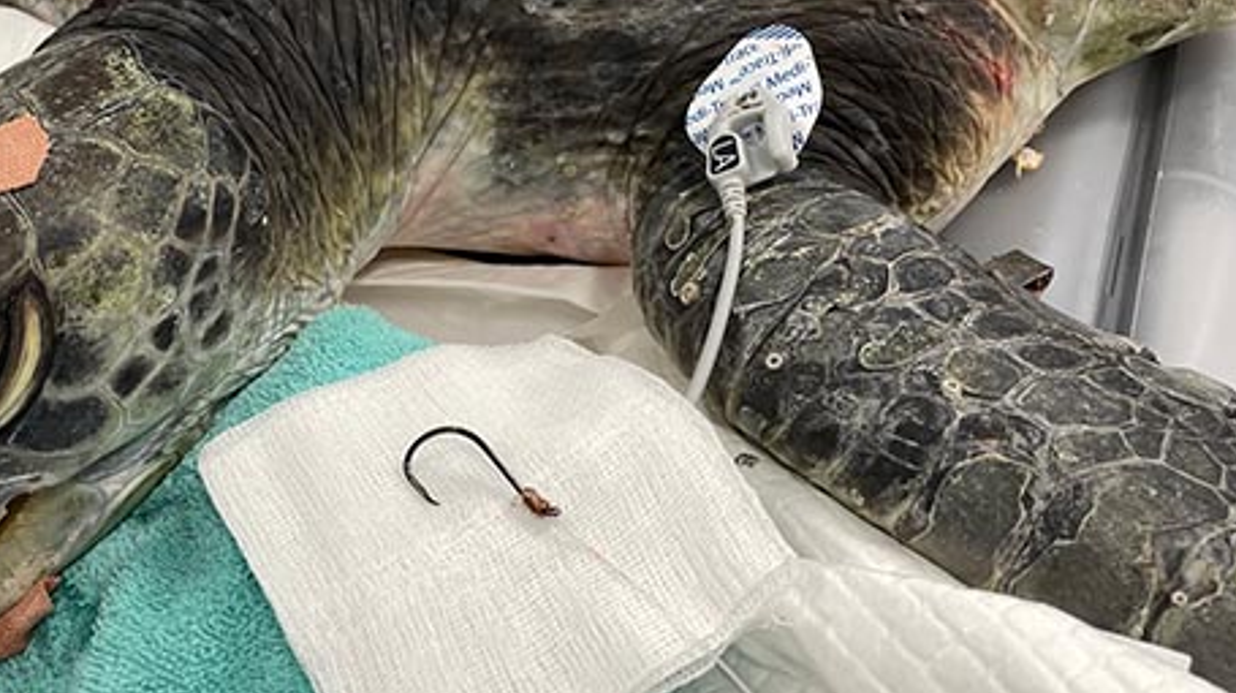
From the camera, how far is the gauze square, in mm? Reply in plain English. Estimated at 465 millimeters.
